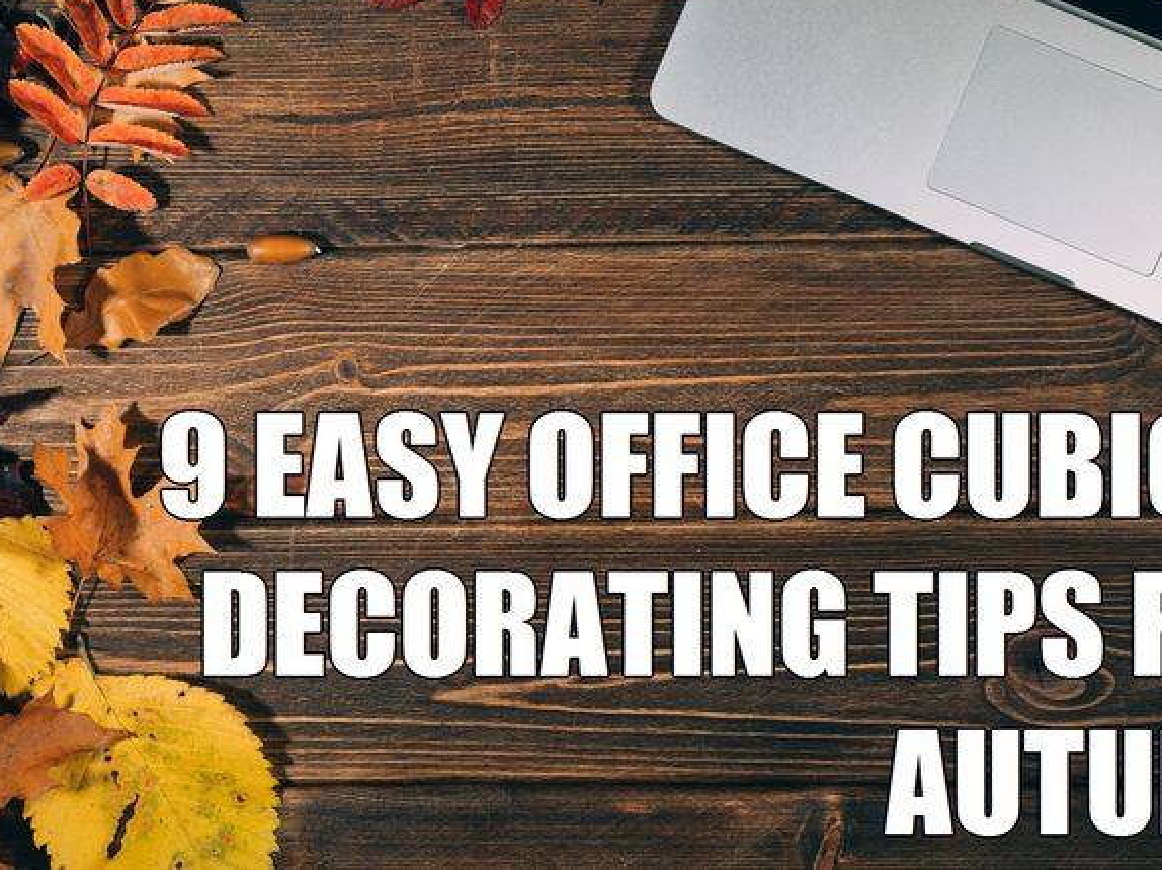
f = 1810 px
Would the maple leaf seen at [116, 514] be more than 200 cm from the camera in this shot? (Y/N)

N.

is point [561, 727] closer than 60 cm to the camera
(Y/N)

N.

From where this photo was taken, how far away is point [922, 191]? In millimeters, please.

Point [922, 191] sits about 772 mm away.

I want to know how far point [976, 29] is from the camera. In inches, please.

30.1 in.

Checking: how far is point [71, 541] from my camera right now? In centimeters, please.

Roughly 81.9 cm.

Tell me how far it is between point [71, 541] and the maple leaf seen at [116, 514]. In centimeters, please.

Around 2.3 cm, point to point.

